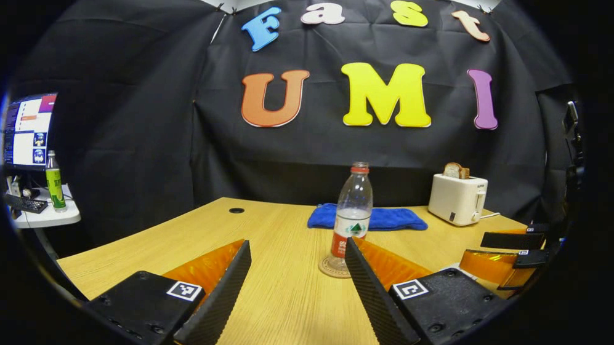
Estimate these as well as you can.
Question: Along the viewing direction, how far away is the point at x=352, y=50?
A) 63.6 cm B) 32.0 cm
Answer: A)

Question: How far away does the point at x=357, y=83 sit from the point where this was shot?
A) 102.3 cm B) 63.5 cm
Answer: B)

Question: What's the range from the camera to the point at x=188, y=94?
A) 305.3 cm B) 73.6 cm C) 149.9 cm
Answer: B)

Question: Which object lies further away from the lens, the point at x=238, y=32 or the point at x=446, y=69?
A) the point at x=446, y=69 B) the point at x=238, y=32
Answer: B)

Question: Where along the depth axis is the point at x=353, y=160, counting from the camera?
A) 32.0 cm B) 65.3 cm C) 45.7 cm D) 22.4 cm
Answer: B)

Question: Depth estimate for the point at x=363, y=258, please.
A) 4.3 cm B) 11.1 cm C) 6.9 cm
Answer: B)

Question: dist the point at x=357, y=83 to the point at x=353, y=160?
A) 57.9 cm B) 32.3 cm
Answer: B)

